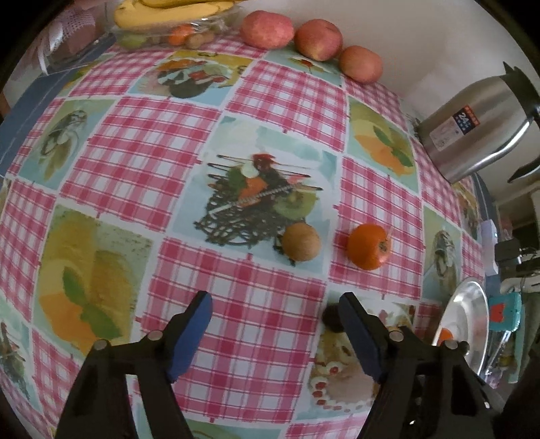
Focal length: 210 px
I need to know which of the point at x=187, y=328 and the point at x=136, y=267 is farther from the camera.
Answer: point at x=136, y=267
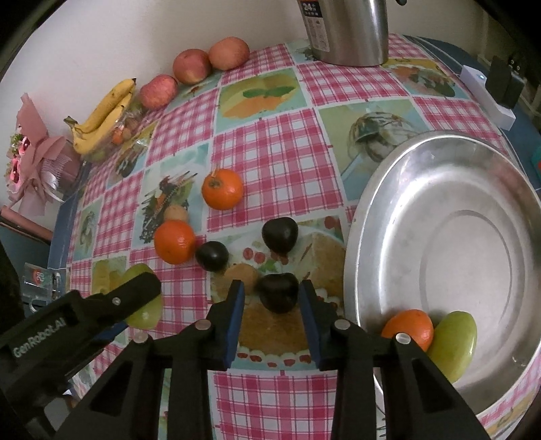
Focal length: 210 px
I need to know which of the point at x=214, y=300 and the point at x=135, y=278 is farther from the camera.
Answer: point at x=214, y=300
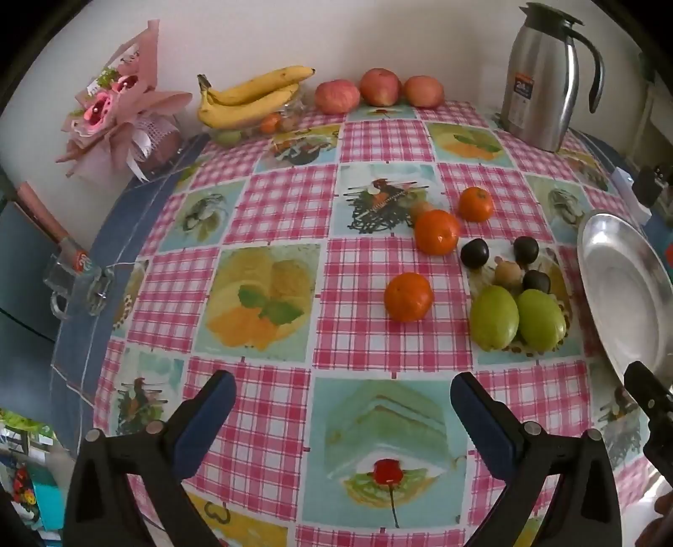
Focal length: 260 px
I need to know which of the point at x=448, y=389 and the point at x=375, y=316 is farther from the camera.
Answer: point at x=375, y=316
